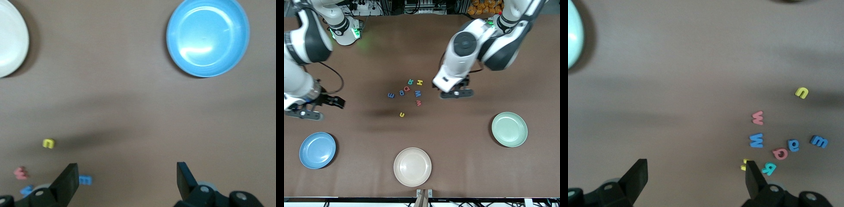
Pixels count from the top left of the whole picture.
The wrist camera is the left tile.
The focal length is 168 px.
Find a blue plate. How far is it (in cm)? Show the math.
Position in the image: (207, 36)
Endpoints: (166, 38), (249, 38)
Apparent size = 249 − 166 = 83 px
Real size ≈ 20.2 cm
Depth = focal length × real size / apparent size = 168 × 20.2 / 83 = 40.9 cm
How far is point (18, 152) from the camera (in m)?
0.456
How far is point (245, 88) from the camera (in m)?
0.442
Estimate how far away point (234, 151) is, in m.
0.466
